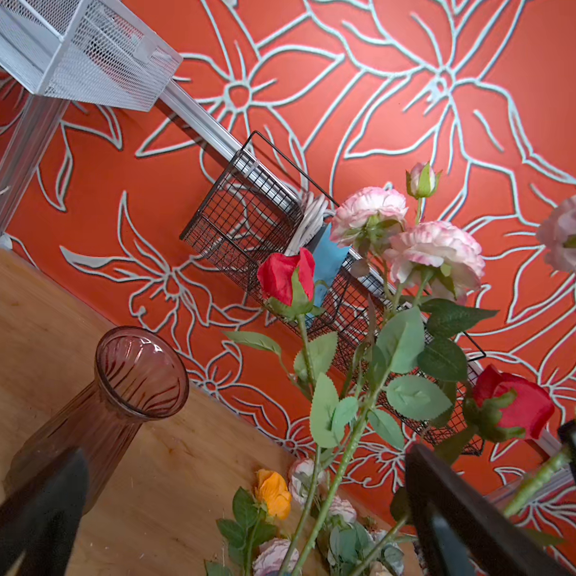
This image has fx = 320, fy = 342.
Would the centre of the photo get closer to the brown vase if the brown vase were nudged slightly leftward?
no
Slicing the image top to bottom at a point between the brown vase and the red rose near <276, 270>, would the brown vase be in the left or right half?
left
